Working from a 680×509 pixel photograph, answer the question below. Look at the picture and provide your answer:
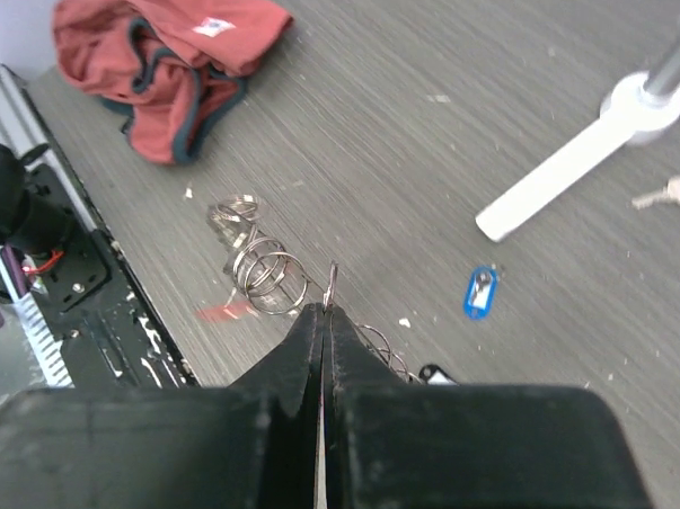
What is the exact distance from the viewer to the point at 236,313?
1.437 ft

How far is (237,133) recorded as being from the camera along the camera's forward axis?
50.8 cm

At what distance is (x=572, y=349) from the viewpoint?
0.371 metres

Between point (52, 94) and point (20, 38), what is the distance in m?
0.111

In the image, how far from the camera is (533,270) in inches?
15.62

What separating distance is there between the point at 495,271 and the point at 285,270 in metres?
0.198

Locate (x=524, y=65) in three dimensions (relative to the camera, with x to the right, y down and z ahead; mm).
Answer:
(192, -196, 463)

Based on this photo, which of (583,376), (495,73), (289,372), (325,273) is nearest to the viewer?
(289,372)

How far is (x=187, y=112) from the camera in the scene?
48.5 cm

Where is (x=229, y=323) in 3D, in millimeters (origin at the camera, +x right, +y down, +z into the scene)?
(-110, 69, 436)

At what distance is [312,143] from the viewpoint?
19.01 inches

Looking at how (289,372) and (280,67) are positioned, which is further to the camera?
(280,67)

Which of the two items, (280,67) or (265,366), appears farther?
(280,67)

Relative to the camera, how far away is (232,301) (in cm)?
44.3

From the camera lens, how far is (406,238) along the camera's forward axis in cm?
42.9

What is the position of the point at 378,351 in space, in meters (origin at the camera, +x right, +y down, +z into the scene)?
(0.034, 0.088, 0.399)

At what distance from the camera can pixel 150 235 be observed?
0.487 meters

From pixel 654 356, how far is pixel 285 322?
31.4cm

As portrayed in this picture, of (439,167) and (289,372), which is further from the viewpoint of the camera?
(439,167)

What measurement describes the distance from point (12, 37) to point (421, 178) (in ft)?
2.008

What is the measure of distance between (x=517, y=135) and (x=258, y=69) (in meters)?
0.306

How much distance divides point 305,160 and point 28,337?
1.185ft

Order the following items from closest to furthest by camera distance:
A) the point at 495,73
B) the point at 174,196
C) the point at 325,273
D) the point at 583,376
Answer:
the point at 583,376
the point at 325,273
the point at 495,73
the point at 174,196
